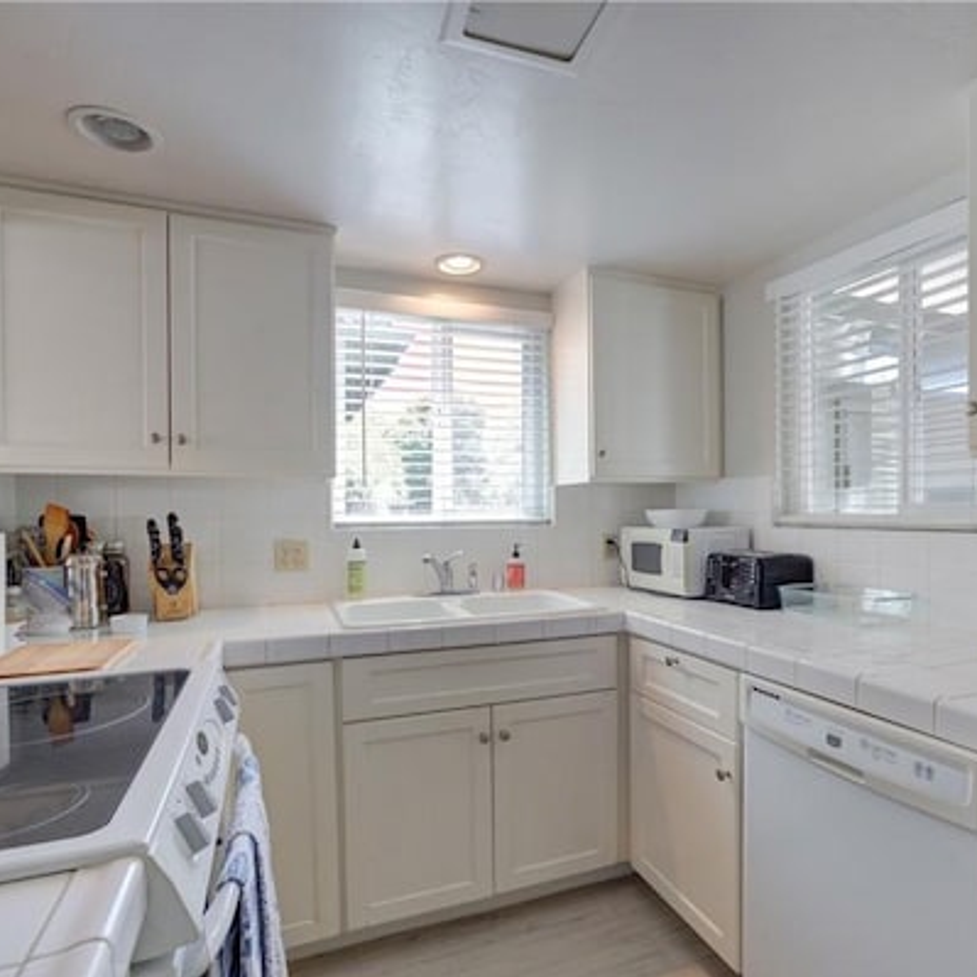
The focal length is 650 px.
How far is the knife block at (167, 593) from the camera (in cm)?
195.6
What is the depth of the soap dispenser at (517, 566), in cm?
251.8
